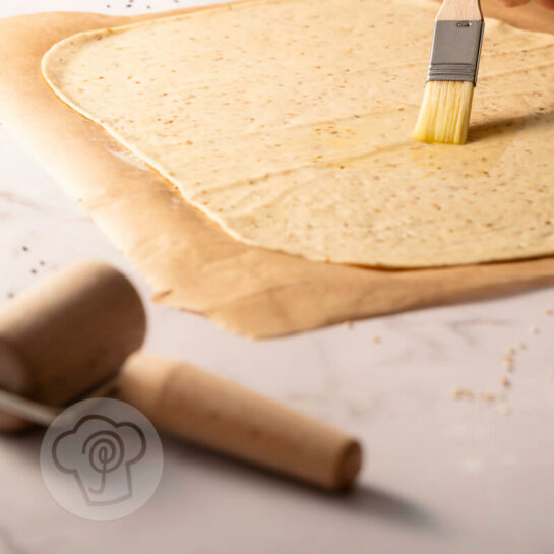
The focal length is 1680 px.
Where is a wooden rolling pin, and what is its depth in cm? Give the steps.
Position in the image: (236, 421)
Endpoints: (120, 373), (357, 471)
Apparent size = √((357 − 120)² + (471 − 373)²) = 256 px
True size ≈ 12.5 cm
Distance from the camera = focal length × true size ÷ apparent size = 1680 × 12.5 ÷ 256 = 82.0 cm
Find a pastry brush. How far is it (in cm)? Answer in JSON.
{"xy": [459, 6], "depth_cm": 106.6}
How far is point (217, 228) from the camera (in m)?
0.971
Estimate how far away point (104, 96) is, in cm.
110.3
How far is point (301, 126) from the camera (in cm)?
106.7
